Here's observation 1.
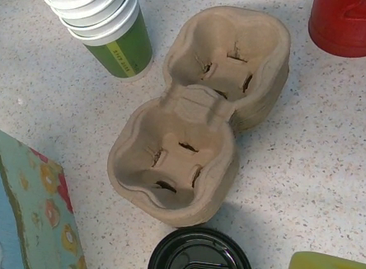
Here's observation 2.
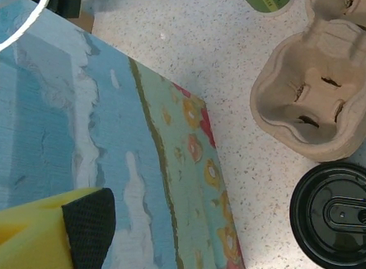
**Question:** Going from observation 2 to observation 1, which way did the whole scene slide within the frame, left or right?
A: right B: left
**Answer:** B

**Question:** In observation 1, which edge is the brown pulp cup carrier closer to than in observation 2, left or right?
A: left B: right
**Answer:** A

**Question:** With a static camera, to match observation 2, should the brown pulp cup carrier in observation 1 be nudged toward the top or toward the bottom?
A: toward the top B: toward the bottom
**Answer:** A

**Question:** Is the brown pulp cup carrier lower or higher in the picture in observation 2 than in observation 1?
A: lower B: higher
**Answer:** B

